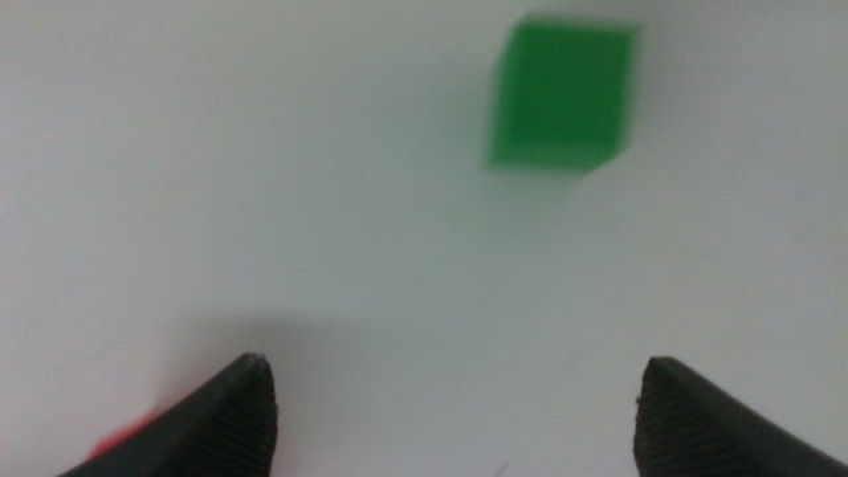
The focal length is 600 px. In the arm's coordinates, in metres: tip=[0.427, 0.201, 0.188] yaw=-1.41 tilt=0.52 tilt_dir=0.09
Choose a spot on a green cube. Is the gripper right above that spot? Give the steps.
Green cube: at (561, 119)
Where the gripper would land: (421, 366)
Error right in the image ≈ 0.055 m
Error up in the image ≈ 0.102 m
Image right, in the arm's axes = (cos(yaw), sin(yaw)) = (cos(-1.41), sin(-1.41)) = (0.160, -0.987)
Image up, in the arm's axes = (-sin(yaw), cos(yaw)) = (0.987, 0.160)
Move = error right × image right + error up × image up = 0.055 × (0.160, -0.987) + 0.102 × (0.987, 0.160) = (0.109, -0.038) m
Goal = tip + move = (0.427, 0.201) + (0.109, -0.038) = (0.536, 0.163) m
Length of the move = √(0.109² + (-0.038)²) = 0.115 m
Lined up (within 0.02 m)? 0.115 ≥ 0.02, so no
